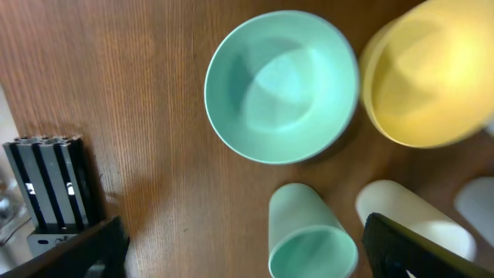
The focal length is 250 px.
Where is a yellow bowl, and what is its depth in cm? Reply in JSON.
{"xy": [428, 57], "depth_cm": 23.5}
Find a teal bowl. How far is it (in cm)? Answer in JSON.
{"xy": [282, 84], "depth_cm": 24.0}
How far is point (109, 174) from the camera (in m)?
0.272
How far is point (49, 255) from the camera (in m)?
0.065
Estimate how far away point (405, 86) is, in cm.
24.5
